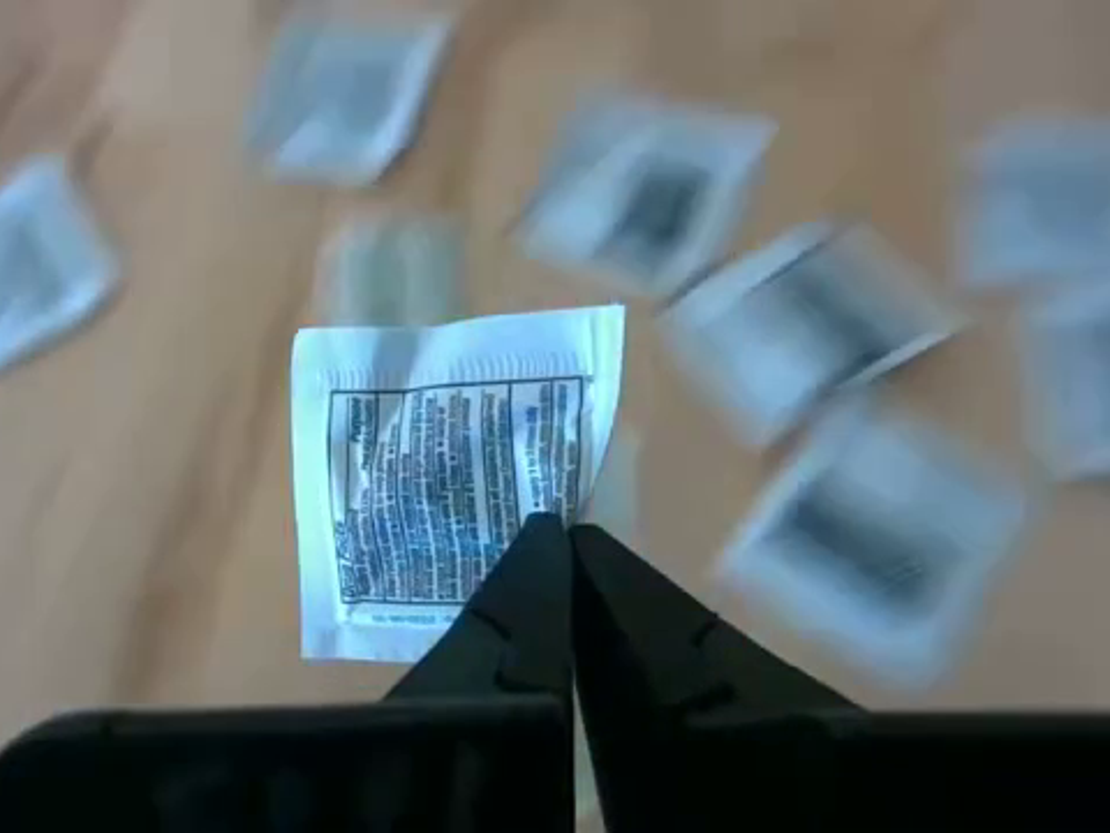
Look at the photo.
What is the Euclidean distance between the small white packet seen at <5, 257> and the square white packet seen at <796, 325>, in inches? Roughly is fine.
9 in.
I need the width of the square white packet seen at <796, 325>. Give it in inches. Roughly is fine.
2 in.
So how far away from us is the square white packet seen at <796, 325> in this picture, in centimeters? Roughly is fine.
20 cm.
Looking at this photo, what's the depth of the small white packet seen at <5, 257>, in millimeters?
224 mm.
